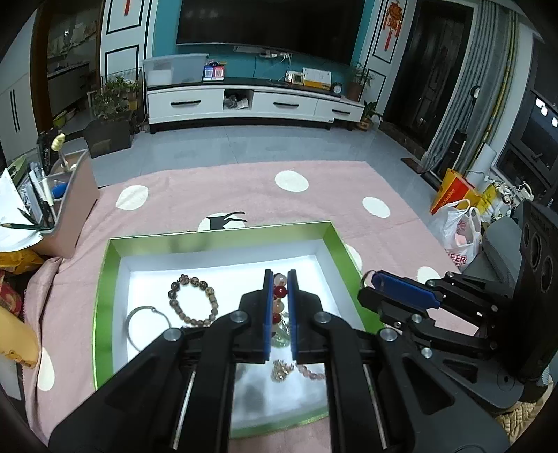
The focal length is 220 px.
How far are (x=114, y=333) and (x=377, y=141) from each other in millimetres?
2591

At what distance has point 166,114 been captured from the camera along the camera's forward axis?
1337mm

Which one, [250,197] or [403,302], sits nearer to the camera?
[403,302]

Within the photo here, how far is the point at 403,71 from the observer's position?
1.895 m

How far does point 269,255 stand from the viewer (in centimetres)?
28.4

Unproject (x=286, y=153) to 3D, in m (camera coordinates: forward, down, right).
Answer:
(1.485, -0.484, 0.051)

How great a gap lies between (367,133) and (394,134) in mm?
484

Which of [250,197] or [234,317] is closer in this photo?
[234,317]

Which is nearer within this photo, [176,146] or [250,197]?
[250,197]

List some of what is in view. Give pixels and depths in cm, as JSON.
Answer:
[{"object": "green box", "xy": [104, 278], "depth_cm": 16.0}]

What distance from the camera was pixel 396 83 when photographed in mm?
2028

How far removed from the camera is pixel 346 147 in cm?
179.5

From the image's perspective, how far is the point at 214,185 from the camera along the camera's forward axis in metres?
0.390

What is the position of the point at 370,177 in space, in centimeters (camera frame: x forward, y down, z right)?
(53.4, -11.8, 24.8)

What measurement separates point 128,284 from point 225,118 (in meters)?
1.684

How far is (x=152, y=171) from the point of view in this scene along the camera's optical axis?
109.5 cm

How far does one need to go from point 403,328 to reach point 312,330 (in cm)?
7.9

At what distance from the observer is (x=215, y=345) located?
2.52 inches
